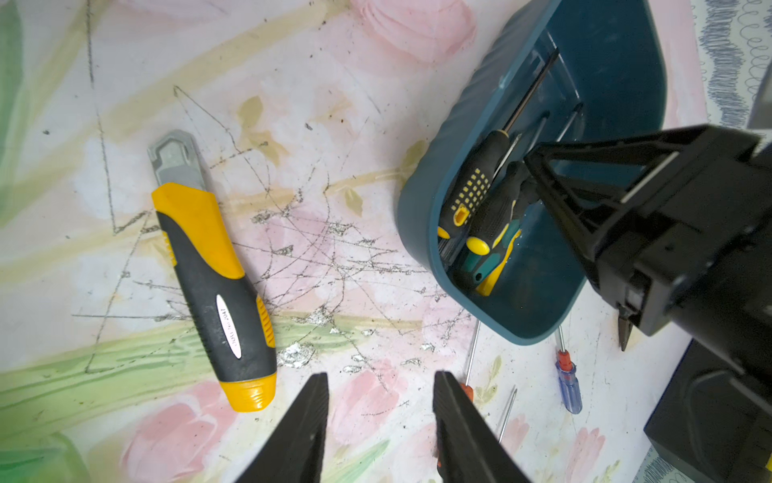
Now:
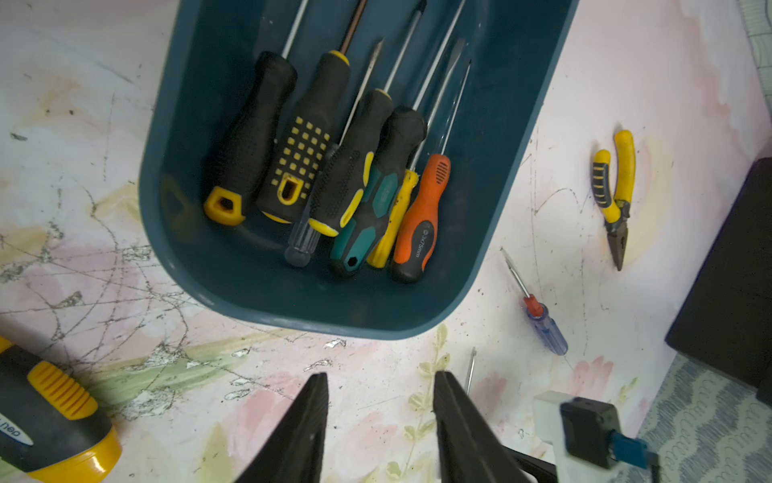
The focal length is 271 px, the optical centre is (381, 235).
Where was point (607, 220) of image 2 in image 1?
hidden
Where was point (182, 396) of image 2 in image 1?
[317, 357]
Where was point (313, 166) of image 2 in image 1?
[476, 203]
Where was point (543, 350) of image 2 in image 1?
[560, 406]
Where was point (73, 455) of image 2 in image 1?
[252, 378]
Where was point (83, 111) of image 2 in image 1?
[348, 122]
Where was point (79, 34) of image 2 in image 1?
[366, 76]
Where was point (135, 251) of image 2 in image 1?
[336, 227]
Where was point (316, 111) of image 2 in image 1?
[488, 167]
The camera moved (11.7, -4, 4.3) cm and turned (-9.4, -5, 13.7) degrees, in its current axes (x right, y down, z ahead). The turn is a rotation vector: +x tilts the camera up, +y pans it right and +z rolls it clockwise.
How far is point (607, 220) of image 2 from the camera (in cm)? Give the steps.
Match in image 1: hidden, so can't triangulate
Estimated depth ≈ 31.1 cm
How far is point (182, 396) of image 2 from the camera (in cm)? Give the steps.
Match in image 1: (317, 357)
Lens distortion: small, but non-square pixels can throw off triangulation
Estimated depth ≈ 17.6 cm
